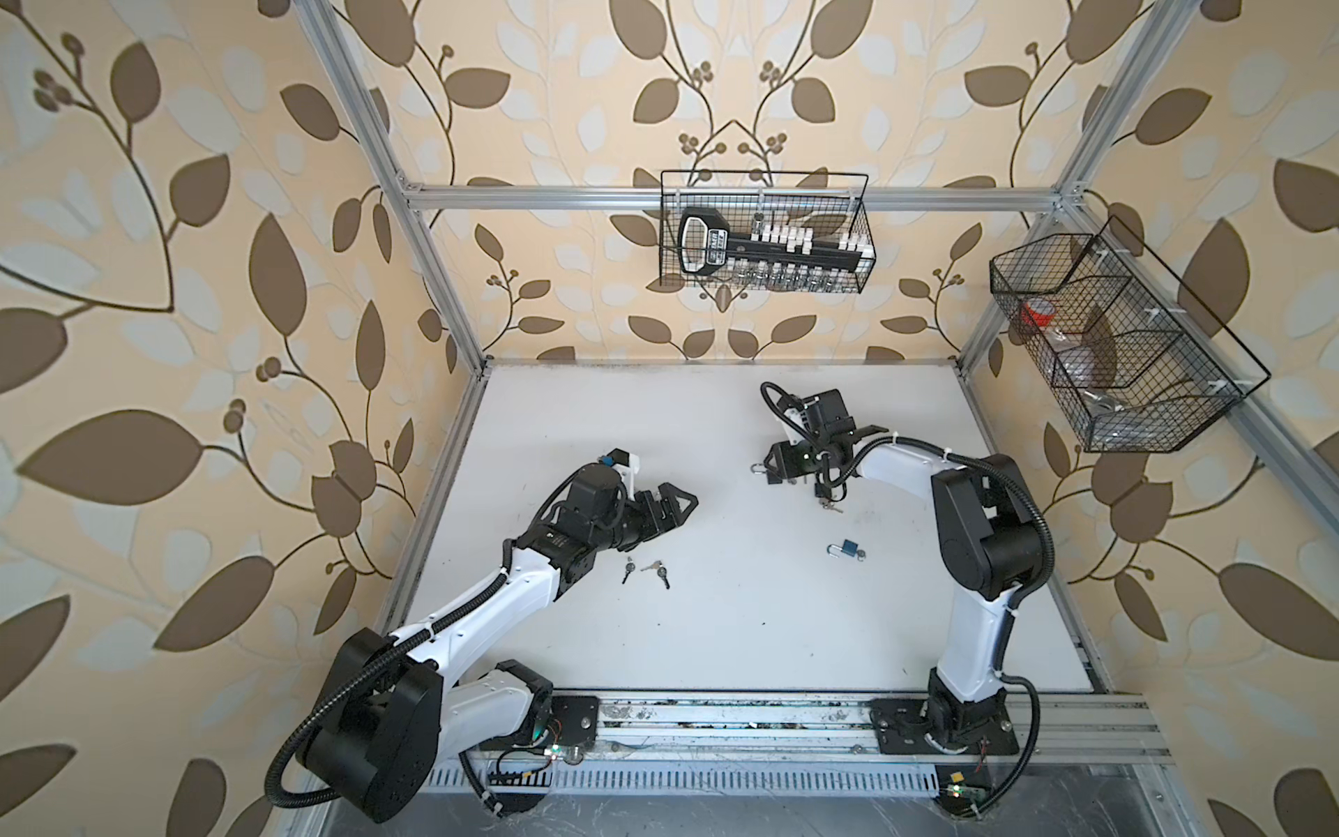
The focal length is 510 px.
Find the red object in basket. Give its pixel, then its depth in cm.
(1035, 310), 88.8 cm
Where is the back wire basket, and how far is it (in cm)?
(759, 231), 83.5 cm
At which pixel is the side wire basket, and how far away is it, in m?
(1136, 365), 0.743 m
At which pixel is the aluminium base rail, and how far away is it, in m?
(651, 742), 0.743 m
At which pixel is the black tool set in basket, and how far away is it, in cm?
(706, 243), 86.0 cm
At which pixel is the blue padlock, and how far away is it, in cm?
(846, 549), 92.9 cm
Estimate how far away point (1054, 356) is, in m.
0.715
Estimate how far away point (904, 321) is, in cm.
116.6
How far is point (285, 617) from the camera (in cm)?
69.6
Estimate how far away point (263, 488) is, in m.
0.661
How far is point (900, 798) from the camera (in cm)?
69.7
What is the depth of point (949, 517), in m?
0.542
